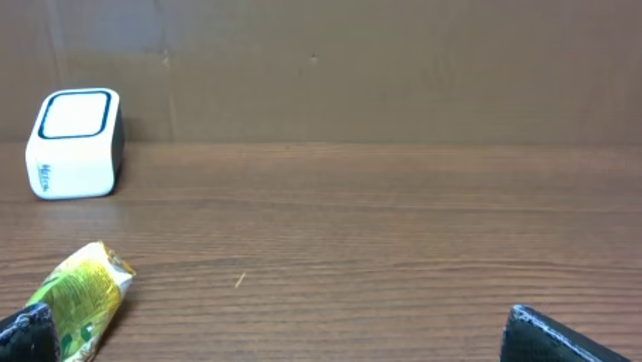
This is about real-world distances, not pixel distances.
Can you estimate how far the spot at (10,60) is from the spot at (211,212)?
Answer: Straight line: 14.8 in.
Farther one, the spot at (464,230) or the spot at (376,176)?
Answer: The spot at (376,176) is deeper.
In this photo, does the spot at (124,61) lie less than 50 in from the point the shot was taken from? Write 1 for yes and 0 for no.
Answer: 1
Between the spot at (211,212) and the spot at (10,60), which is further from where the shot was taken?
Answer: the spot at (10,60)
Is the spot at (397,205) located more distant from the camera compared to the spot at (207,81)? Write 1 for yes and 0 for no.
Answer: 0
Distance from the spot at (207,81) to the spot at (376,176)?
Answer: I'd say 10.1 in.
